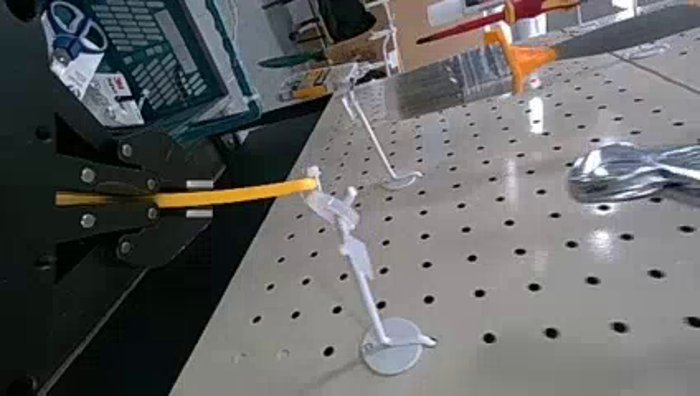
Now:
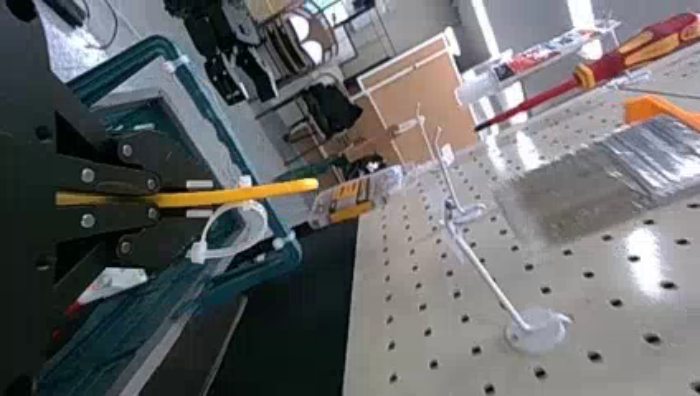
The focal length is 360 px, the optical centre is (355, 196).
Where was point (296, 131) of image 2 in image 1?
[304, 30]
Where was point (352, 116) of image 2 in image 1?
[363, 24]
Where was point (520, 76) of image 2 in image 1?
[485, 6]
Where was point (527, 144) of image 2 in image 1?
hidden
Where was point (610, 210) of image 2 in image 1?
[440, 95]
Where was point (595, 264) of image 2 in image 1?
[458, 149]
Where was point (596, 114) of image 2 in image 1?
hidden
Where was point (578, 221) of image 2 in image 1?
[422, 100]
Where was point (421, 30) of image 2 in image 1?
out of view
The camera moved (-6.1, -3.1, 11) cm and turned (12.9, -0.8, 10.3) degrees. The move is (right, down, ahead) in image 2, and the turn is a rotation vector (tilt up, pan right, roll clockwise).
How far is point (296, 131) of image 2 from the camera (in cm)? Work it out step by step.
Same point in image 1: (304, 30)
Lens distortion: small
Corrected for the turn = (304, 30) rotated by (-12.9, 0.8, -10.3) degrees = (293, 130)
Parallax in x = 293 - 296 = -3 px, too small to triangulate
Depth: about 346.8 cm
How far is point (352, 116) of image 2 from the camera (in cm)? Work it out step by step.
Same point in image 1: (363, 24)
Lens distortion: small
Corrected for the turn = (363, 24) rotated by (-12.9, 0.8, -10.3) degrees = (346, 116)
Parallax in x = 346 - 352 = -6 px, too small to triangulate
Depth: about 320.5 cm
